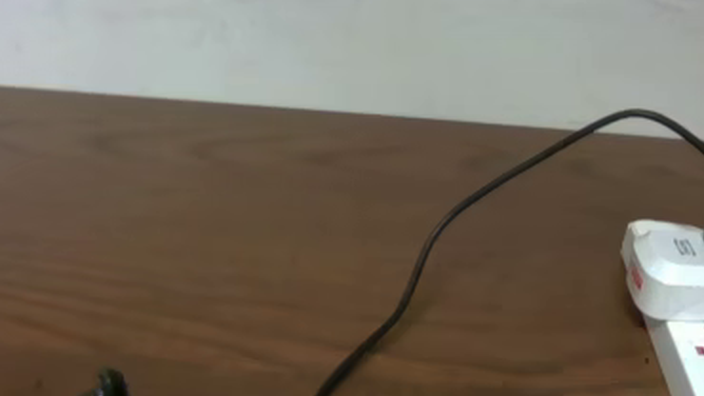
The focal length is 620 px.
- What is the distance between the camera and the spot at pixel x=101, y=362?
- 34.1 cm
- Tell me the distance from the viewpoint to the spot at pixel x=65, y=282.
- 40.2 cm
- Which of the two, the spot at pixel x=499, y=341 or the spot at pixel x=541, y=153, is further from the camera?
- The spot at pixel x=541, y=153
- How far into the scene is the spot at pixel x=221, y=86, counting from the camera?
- 64.6 cm
